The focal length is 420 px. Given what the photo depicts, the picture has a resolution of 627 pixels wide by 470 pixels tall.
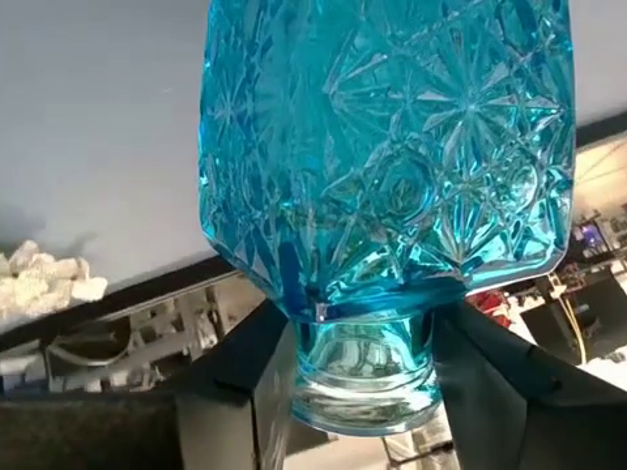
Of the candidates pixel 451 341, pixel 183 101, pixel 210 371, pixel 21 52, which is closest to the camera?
pixel 210 371

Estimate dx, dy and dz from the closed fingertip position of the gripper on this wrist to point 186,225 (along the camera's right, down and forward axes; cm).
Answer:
(-10.8, -2.6, 20.7)

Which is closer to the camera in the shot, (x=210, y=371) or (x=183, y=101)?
(x=210, y=371)

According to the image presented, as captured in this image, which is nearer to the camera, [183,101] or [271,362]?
[271,362]

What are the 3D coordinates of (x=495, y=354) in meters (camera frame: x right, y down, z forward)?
(0.031, 0.021, 0.071)

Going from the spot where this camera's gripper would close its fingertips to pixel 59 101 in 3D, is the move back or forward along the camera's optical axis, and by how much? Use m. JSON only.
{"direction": "forward", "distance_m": 0.048}

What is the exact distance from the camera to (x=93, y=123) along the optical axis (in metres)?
0.175

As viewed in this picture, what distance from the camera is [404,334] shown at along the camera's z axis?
0.089 metres

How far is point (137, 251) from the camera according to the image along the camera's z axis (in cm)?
33.2

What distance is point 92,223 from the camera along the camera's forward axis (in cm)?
26.1

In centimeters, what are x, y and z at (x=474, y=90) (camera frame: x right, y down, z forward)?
(3.1, -2.7, 7.9)

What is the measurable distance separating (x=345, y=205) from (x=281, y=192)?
0.51 inches

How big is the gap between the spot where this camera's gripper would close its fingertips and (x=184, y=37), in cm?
11.4

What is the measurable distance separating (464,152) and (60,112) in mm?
154

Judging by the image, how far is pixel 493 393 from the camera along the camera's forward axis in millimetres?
72

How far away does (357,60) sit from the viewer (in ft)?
0.249

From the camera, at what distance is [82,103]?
6.38 inches

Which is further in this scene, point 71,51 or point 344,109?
point 71,51

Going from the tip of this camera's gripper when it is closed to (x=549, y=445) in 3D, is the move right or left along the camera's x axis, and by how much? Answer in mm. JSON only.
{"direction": "right", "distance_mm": 20}

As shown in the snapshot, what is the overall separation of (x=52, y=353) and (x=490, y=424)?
442 mm

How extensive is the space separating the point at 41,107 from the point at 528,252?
17.0cm

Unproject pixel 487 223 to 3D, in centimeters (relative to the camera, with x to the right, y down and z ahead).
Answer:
(3.5, -0.2, 8.2)

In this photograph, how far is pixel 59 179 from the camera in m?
0.203

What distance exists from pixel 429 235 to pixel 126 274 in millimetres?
353

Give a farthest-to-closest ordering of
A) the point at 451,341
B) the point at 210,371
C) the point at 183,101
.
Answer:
the point at 183,101 > the point at 451,341 > the point at 210,371

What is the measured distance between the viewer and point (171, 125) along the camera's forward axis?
0.196m

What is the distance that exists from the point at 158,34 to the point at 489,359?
5.64 inches
